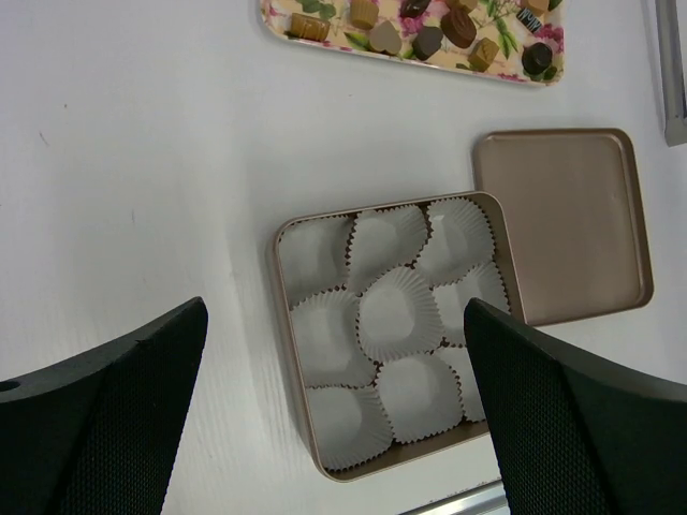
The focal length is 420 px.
Forward distance along the gripper's axis, fingertips to the white paper cup at x=349, y=421 (m)? 0.031 m
So is the flowered tray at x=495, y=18 left of the fingers, or right of them? right
The lid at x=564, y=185 within 0.17 m of the fingers' ends? Answer yes or no. no
How much farther forward along the gripper's axis is the flowered tray than the fingertips (m)? 0.354 m
